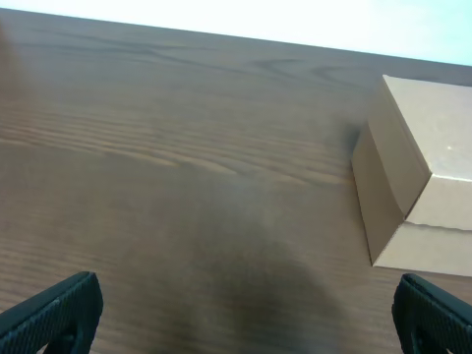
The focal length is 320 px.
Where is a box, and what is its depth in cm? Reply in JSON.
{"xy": [455, 156], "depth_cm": 19.8}
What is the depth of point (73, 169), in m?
0.31
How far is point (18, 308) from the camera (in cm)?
6.9
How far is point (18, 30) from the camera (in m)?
0.53
